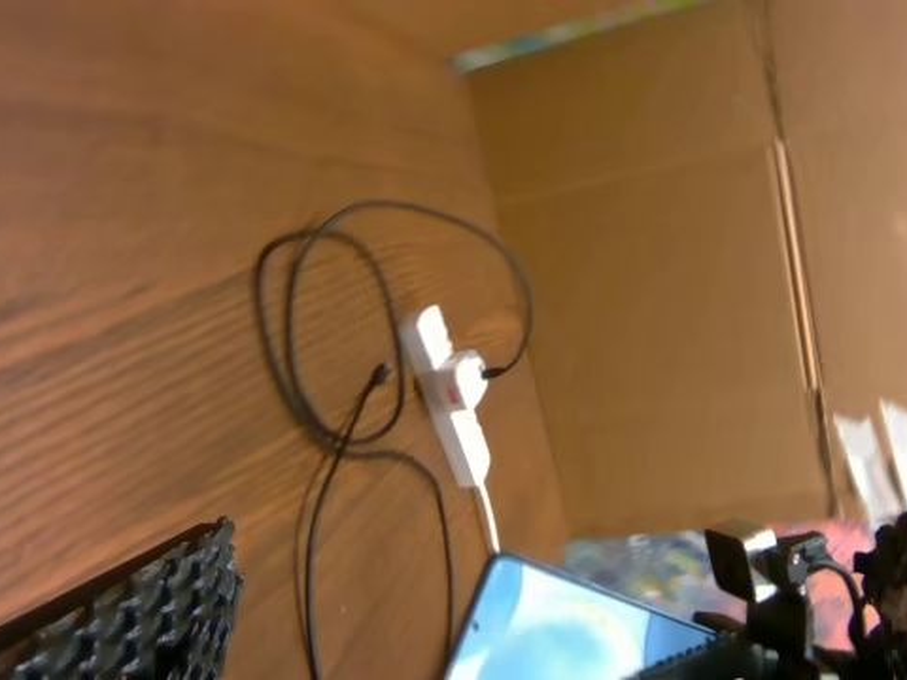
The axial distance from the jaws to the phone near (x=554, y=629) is 150 mm.
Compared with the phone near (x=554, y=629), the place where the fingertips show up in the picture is higher.
